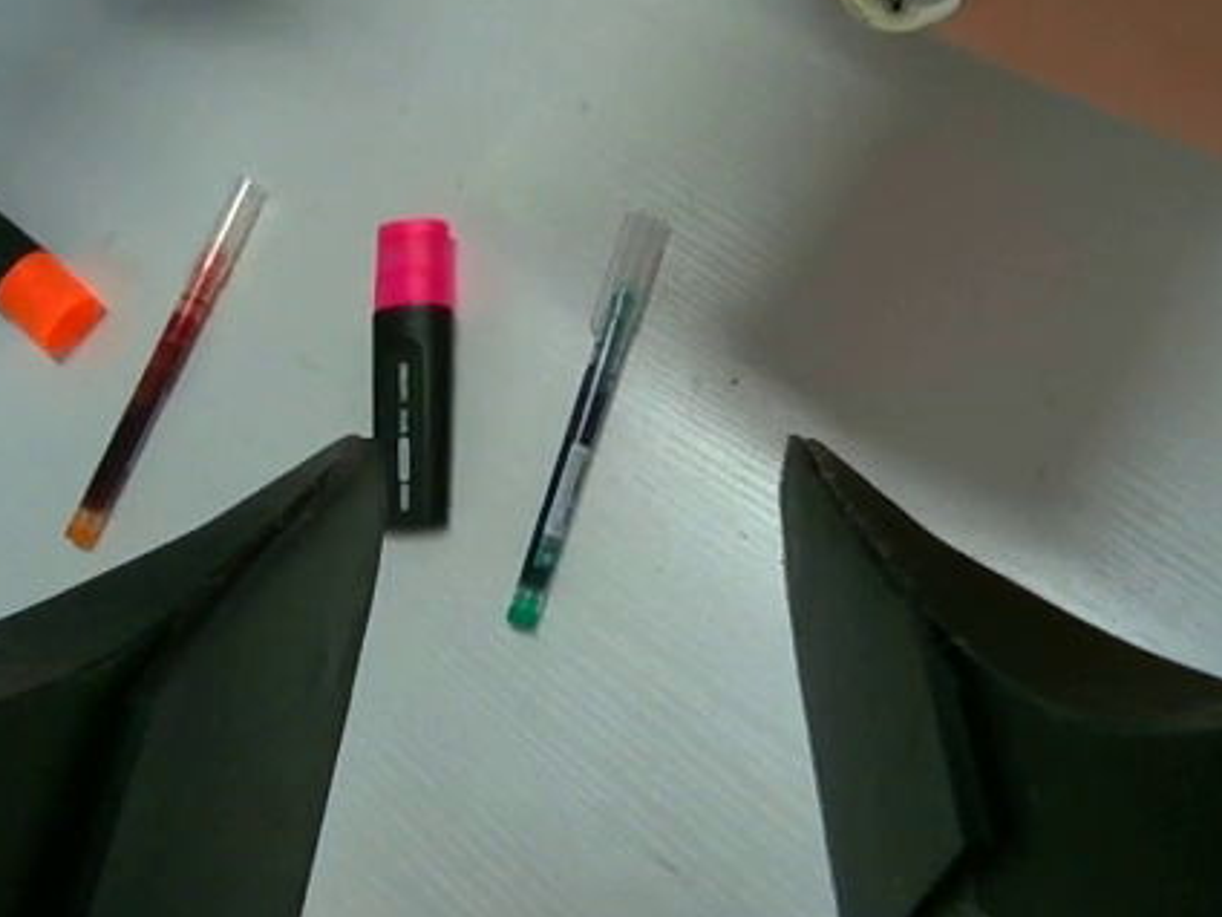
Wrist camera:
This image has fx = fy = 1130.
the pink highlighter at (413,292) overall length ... 0.105 m
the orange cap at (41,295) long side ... 0.038 m
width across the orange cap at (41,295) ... 0.026 m
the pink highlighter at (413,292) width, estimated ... 0.026 m
